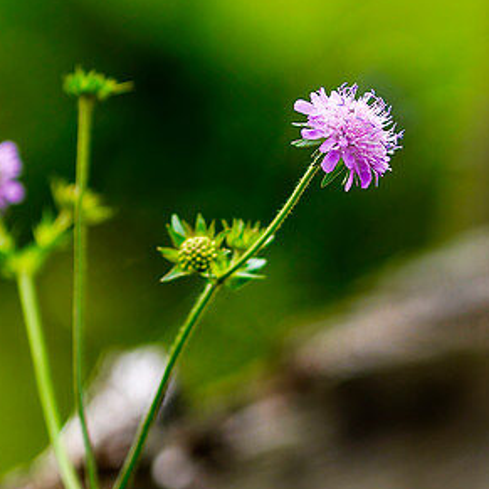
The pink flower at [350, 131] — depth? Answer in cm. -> It's 45.9 centimetres away.
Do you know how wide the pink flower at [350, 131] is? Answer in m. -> The pink flower at [350, 131]: about 0.027 metres.
